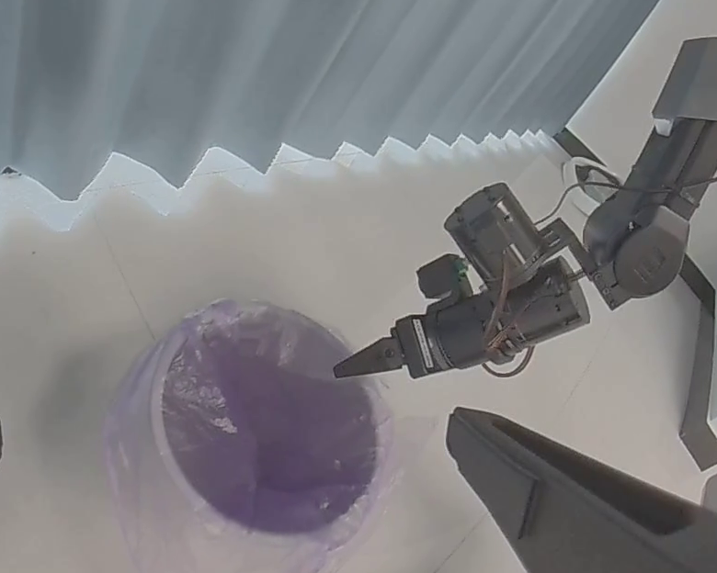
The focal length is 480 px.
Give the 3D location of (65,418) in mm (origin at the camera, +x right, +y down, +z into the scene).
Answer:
(-341, 176, 505)

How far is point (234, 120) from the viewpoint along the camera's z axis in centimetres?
83.1

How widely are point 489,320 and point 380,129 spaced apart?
2.897ft

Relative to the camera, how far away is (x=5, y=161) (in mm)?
551

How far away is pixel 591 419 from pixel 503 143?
45.24 inches

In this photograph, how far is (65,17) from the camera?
40.9 centimetres

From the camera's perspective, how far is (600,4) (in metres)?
1.392

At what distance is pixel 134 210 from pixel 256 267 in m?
0.233

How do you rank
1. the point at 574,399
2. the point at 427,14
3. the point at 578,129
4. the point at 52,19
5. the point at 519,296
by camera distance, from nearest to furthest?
the point at 519,296 → the point at 52,19 → the point at 427,14 → the point at 574,399 → the point at 578,129

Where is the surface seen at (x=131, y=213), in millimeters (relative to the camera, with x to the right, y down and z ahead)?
(-375, -115, 727)

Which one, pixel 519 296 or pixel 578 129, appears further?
pixel 578 129

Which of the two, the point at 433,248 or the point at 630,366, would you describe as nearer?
the point at 433,248

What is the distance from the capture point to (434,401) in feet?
2.892

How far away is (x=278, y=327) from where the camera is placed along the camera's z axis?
0.478 meters

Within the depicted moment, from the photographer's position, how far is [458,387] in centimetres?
93.9

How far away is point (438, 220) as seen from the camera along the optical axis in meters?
1.256

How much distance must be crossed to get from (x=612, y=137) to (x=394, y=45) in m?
1.794

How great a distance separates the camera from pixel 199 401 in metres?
0.413

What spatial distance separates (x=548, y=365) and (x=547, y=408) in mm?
123

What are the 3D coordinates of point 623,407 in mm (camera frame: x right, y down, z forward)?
(705, 330, 1251)

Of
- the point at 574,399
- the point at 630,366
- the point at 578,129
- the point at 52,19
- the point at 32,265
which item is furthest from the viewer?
the point at 578,129

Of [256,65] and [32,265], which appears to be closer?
[32,265]

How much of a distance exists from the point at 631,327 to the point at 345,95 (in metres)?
1.221
